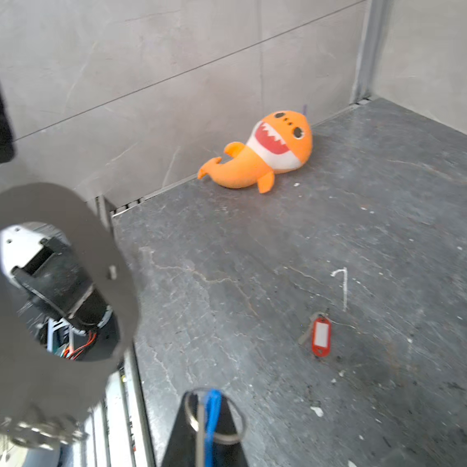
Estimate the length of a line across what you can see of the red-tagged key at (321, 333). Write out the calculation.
True size ≈ 5.0 cm
Endpoints: (320, 356), (322, 316)
Size in pixels = √((322 − 320)² + (356 − 316)²) = 40 px
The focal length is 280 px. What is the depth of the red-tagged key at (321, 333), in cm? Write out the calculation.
Distance = focal length × true size / size in pixels = 280 × 5.0 / 40 = 35.0 cm
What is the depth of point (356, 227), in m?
0.457
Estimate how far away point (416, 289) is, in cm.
37.4
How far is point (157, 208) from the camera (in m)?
0.599
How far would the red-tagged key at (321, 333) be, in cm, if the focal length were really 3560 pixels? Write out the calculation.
Distance = focal length × true size / size in pixels = 3560 × 5.0 / 40 = 445.0 cm
